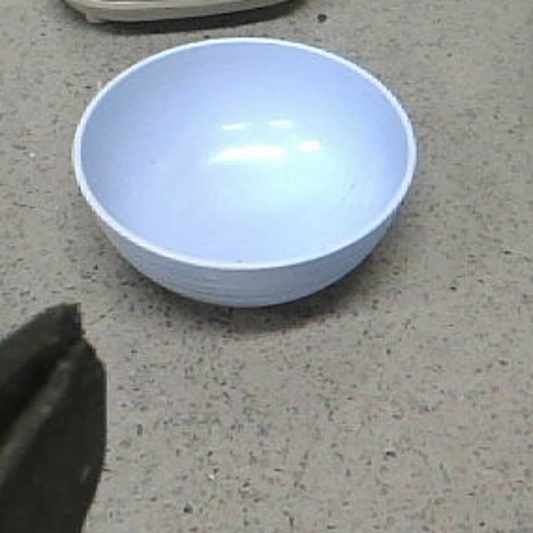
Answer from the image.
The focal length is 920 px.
Question: In the real world, how wide is the blue bowl? Give it in inches.
Answer: 4.9 in

Question: Along the viewing direction, how far away is the blue bowl? Give it in inches.
Answer: 16.1 in

